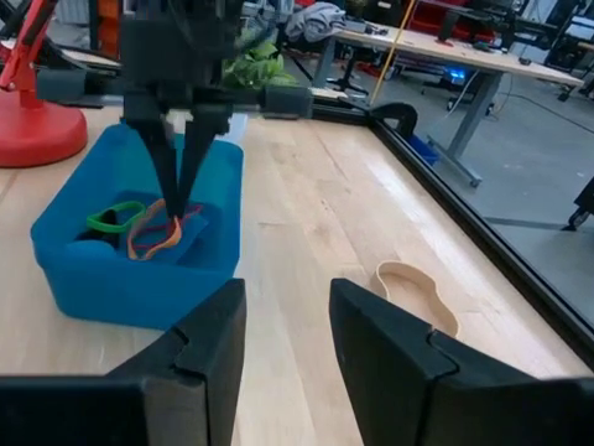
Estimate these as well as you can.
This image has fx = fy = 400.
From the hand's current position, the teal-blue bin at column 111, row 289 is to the left.
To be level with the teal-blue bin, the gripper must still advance 12.7 cm.
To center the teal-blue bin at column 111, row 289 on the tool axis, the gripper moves 9.6 cm left and 7.0 cm down.
